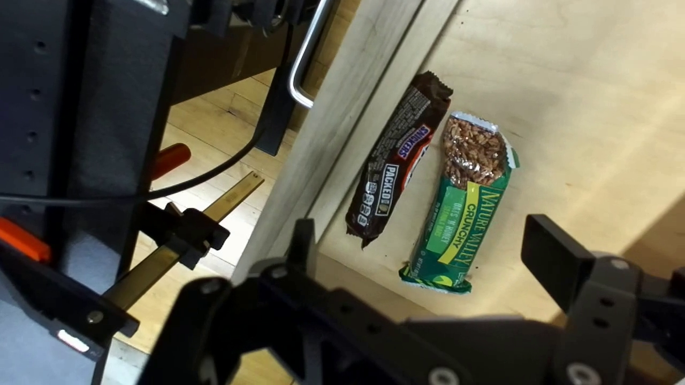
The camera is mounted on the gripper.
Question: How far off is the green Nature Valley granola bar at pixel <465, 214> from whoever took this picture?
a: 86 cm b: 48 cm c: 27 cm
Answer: c

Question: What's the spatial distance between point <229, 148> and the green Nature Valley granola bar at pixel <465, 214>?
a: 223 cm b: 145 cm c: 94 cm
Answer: c

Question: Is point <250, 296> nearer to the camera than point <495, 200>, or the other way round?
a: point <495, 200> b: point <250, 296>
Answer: b

